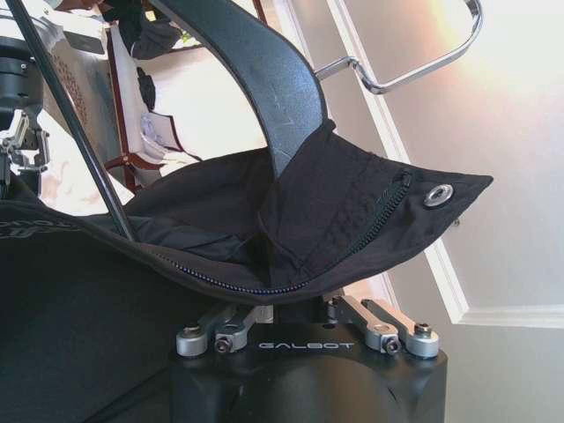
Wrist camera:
In the depth comparison of the spot at [528, 351] and the spot at [233, 118], the closer one is the spot at [528, 351].
Relative to the camera, the spot at [498, 45] sits at a depth of 1.9 meters.
In this image, the depth of the spot at [211, 137] is roughly 4.1 meters.
The range from the camera to the spot at [389, 108] is 3.1 meters.
